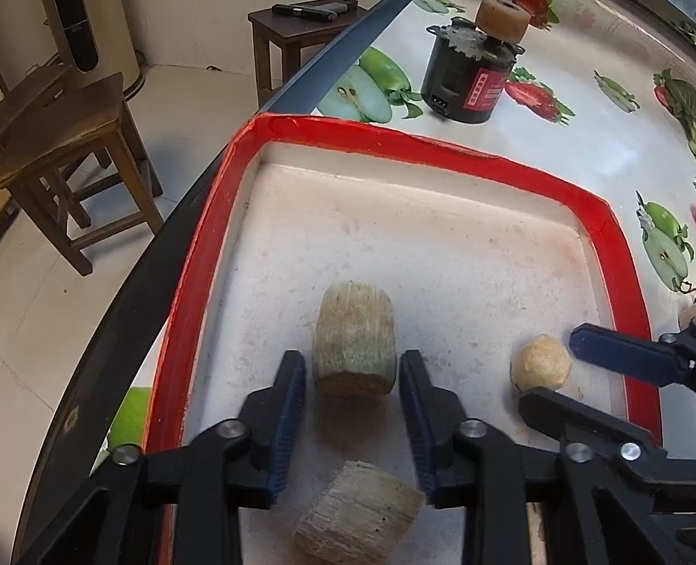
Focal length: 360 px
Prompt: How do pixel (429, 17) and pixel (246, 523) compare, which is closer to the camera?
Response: pixel (246, 523)

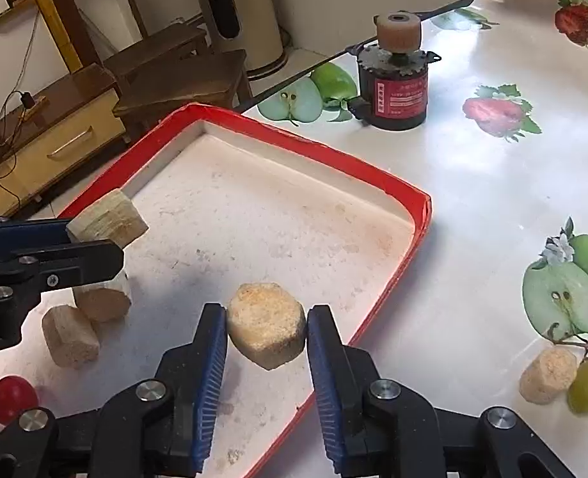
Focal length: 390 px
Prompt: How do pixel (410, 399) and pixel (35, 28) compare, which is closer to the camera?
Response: pixel (410, 399)

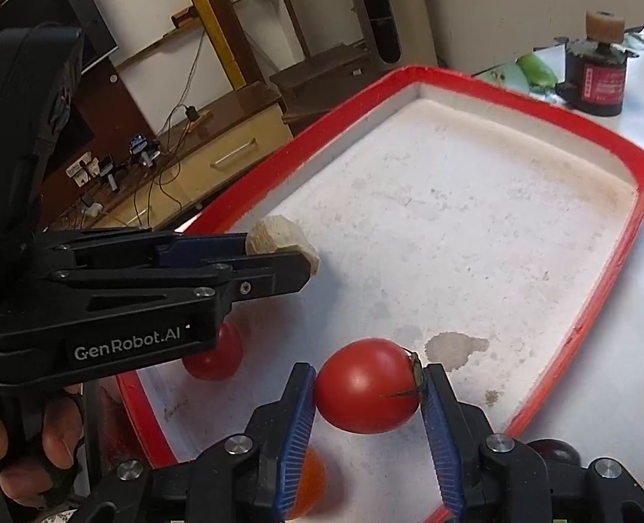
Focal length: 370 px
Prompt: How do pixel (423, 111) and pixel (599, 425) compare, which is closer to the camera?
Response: pixel (599, 425)

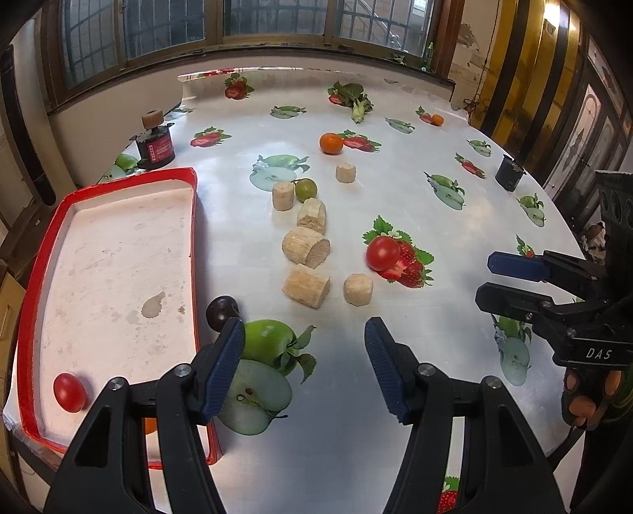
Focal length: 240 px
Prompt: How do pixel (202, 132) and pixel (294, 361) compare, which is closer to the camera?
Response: pixel (294, 361)

